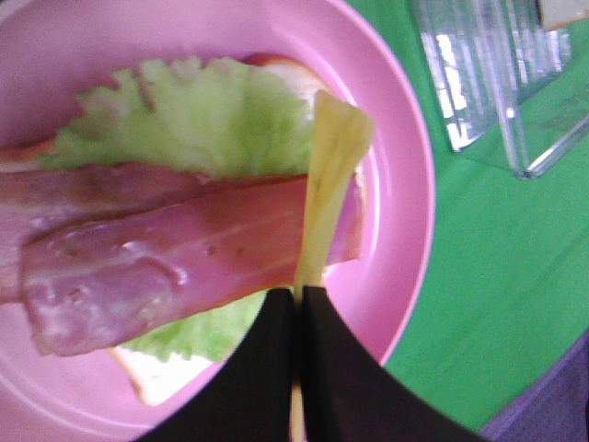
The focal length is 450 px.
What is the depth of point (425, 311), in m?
0.29
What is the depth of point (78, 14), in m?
0.14
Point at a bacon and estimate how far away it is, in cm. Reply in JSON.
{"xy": [105, 281], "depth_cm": 14.6}
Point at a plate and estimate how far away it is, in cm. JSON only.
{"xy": [62, 46], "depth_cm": 14.5}
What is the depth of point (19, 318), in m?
0.16
